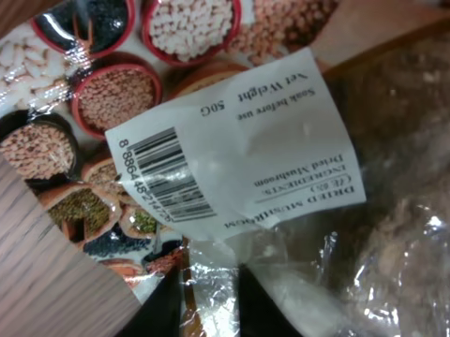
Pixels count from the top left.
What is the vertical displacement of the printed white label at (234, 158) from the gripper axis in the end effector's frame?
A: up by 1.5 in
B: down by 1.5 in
A: up by 1.5 in
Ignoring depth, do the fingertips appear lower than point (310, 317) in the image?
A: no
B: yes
A: no
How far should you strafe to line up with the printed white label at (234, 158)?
right by 0.3 in
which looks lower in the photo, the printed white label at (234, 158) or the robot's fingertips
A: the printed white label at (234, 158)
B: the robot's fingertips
B: the robot's fingertips
